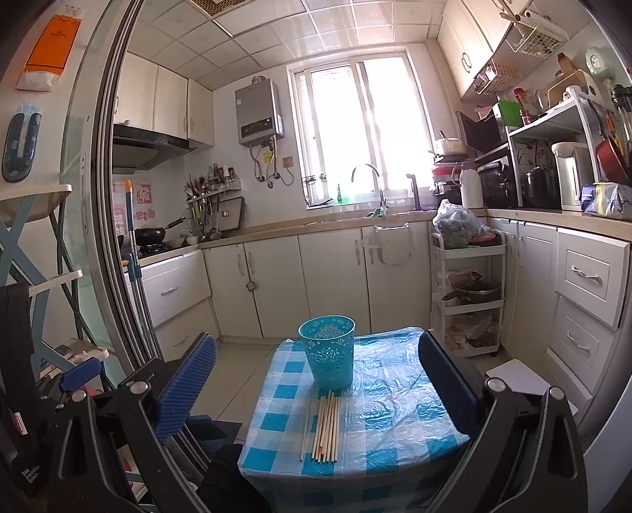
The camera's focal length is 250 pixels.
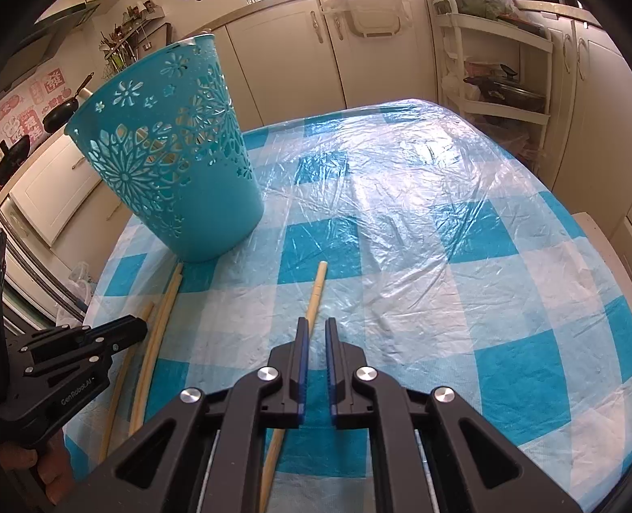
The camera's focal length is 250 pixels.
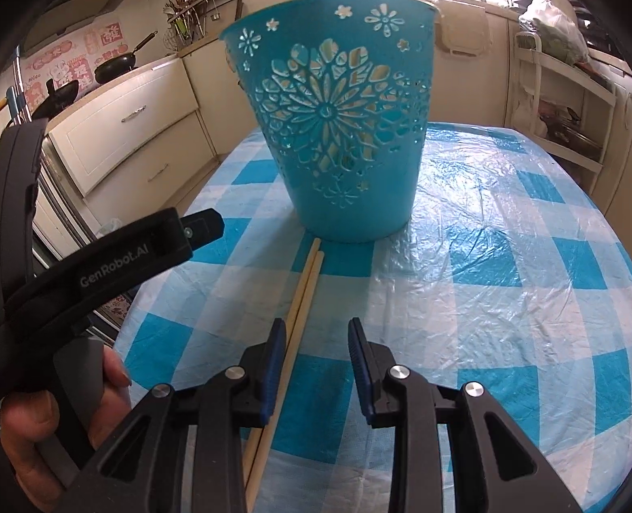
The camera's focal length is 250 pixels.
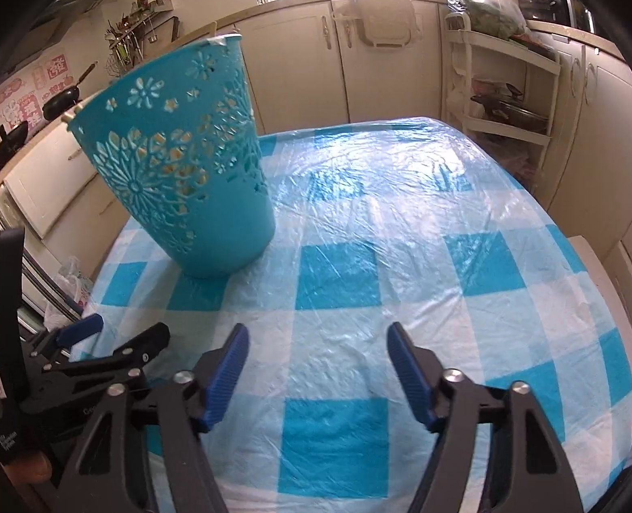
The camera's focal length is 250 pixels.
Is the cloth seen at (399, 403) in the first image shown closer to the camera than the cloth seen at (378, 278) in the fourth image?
Nope.

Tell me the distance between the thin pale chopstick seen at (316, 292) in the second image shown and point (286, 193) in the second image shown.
~4.5in.

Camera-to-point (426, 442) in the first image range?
~12.6in.

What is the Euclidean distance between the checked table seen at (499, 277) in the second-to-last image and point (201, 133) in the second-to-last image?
~58.5in.

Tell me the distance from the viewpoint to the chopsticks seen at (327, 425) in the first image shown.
~16.8in.

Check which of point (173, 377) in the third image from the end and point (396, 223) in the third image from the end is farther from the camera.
Point (396, 223) in the third image from the end.

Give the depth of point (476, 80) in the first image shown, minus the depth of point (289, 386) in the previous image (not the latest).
36.9in.

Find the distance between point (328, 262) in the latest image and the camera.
~7.1in.

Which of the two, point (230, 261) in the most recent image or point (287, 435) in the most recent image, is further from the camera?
Point (230, 261) in the most recent image.

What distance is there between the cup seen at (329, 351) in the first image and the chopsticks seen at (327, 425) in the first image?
~6.6in.

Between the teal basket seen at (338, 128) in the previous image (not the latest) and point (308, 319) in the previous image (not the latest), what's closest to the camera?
The teal basket seen at (338, 128) in the previous image (not the latest).

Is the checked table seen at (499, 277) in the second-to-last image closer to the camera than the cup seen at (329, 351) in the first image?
Yep.

